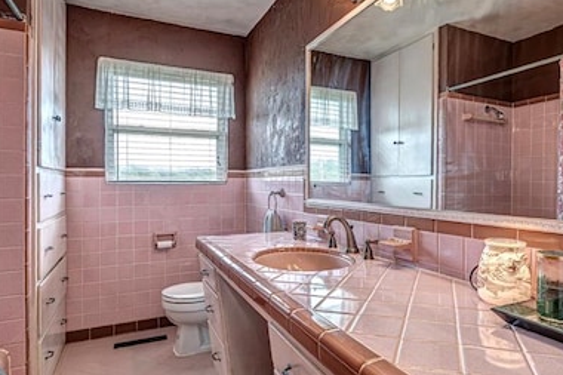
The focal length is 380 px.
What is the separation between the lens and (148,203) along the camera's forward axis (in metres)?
3.14

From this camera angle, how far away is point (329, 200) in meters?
2.05

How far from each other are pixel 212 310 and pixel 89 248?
146cm

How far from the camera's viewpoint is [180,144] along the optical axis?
10.7ft

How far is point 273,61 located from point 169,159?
1.16 m

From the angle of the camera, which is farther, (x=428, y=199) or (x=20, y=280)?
(x=20, y=280)

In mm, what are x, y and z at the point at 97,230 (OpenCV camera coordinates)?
(-1315, 309, 2993)

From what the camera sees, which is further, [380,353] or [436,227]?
[436,227]

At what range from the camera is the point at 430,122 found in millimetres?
1438

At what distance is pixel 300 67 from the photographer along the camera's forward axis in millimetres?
2345

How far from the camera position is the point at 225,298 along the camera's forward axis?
1755mm

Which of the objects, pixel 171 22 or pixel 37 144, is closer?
pixel 37 144

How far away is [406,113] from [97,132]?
94.1 inches

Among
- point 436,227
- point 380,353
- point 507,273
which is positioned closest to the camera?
point 380,353

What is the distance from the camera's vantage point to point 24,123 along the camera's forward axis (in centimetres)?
192

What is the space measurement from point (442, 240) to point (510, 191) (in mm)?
297

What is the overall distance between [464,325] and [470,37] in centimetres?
98

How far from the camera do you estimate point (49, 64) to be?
7.69 feet

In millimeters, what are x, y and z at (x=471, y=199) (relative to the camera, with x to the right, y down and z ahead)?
(631, 39, 1198)

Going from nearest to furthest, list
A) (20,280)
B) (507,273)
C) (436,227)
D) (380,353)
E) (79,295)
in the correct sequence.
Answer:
(380,353) < (507,273) < (436,227) < (20,280) < (79,295)

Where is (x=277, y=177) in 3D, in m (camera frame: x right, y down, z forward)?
(-0.01, -0.07, 2.69)

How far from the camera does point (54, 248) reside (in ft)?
8.06

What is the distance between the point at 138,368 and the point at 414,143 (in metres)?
2.14
